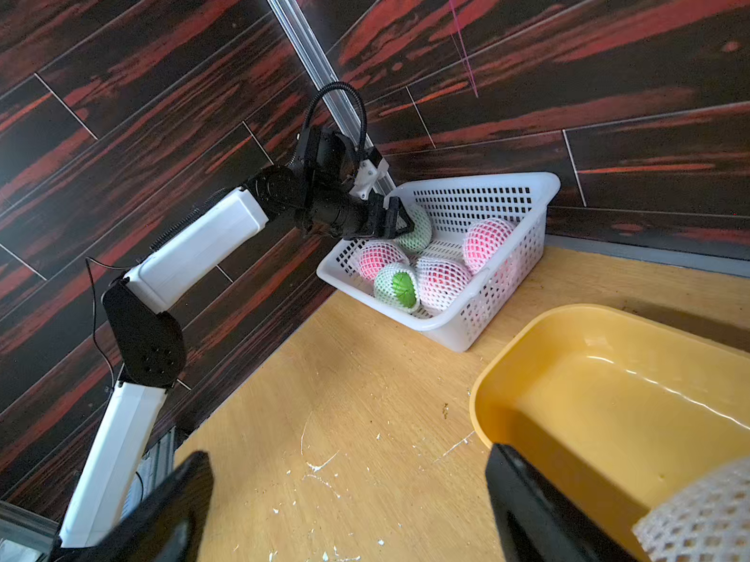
(1) Quick one: lateral offset from the jaws to the yellow tub seen at (625, 402)? I need it in centimeters. Return JSON. Use signs: + is right.
Solution: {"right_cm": 25.0}
